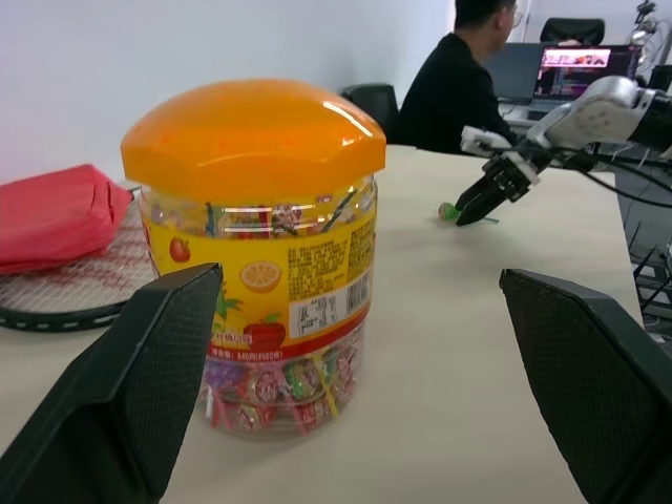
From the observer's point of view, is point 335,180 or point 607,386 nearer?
point 607,386

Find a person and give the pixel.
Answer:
[457, 88]

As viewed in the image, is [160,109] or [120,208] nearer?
[160,109]

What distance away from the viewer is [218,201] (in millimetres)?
175

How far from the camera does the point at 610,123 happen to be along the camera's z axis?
17.16 inches

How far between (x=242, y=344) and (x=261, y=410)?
2.16 inches

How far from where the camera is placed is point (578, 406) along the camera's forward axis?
0.07 m

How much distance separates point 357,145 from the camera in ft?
0.61

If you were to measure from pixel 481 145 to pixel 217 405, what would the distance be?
1.468 ft

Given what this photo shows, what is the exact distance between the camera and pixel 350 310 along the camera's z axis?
226 millimetres

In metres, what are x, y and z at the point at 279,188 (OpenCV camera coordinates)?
(-0.023, -0.027, 0.172)

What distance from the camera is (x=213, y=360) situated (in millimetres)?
221

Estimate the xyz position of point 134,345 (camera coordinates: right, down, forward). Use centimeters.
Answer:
(-3.0, 1.4, 6.1)

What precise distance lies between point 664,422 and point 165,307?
0.08 metres

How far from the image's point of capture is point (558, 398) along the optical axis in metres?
0.08

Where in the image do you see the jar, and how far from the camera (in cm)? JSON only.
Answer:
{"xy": [253, 264], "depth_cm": 18.8}

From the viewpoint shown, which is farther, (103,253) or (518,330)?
(103,253)

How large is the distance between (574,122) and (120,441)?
52.7 cm

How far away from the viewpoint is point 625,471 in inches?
2.41
